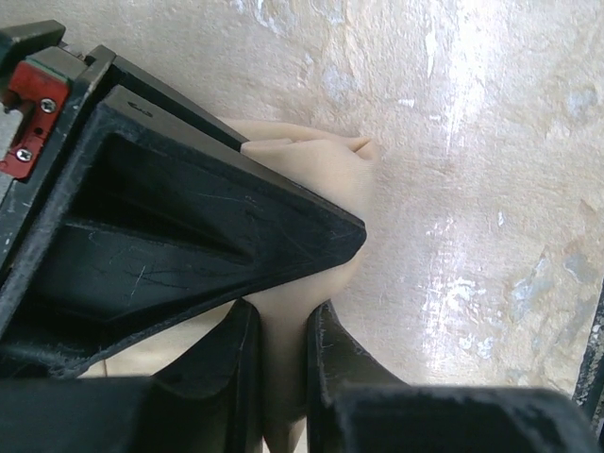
(1) What's the depth of pixel (266, 433) in this frame?
Solution: 0.114 m
(2) What's the depth of pixel (563, 348) in this frame?
Solution: 0.155 m
(3) What's the depth of pixel (44, 38) in this frame?
Solution: 0.095 m
(4) What's the depth of pixel (122, 99) in this frame?
Solution: 0.087 m
